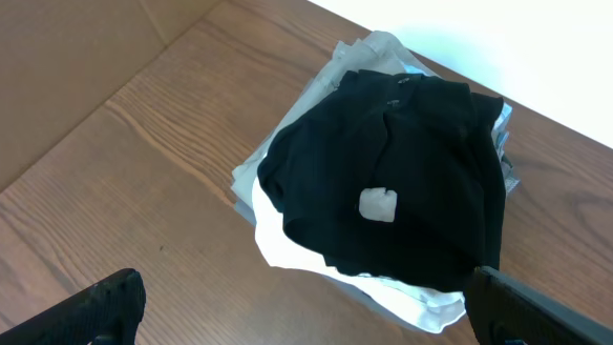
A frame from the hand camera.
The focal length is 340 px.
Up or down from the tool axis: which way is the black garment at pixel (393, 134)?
down
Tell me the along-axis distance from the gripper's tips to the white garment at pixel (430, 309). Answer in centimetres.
14.4
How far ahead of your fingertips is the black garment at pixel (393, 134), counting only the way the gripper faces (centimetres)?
19.8
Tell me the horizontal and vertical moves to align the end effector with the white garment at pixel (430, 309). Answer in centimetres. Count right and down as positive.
11.2, 17.7
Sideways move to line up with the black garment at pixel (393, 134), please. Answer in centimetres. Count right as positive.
7.4
